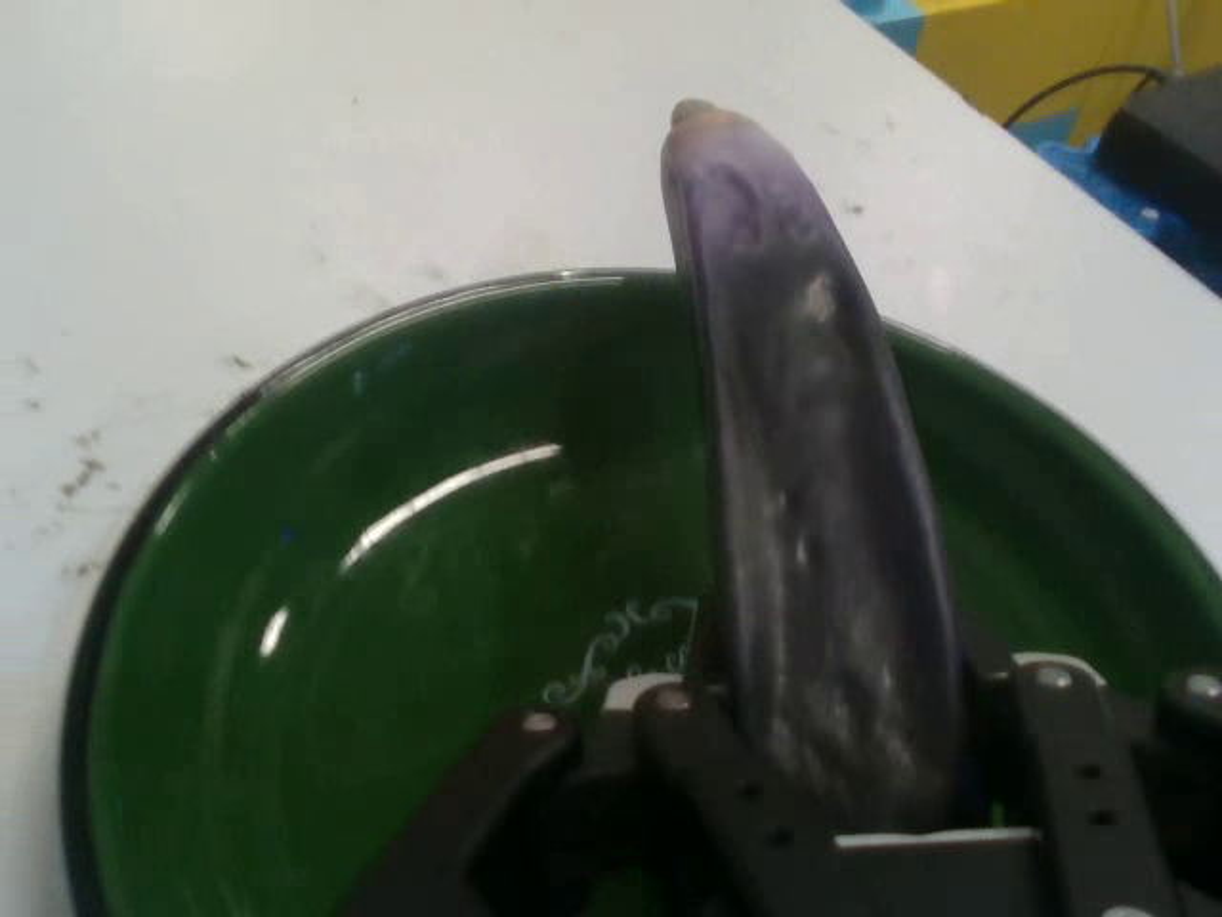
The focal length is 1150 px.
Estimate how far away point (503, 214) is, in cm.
35.7
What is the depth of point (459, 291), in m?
0.277
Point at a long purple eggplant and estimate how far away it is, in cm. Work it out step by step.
Location: (837, 616)
Endpoints: (715, 479), (919, 450)
Span in the image = √((919 − 715)² + (479 − 450)²) = 206 px
Real span ≈ 2.9 cm
Depth = focal length × real span ÷ span in the image = 1150 × 2.9 ÷ 206 = 16.2 cm
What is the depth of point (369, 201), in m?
0.352
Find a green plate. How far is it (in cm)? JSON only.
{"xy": [443, 524], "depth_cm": 26.1}
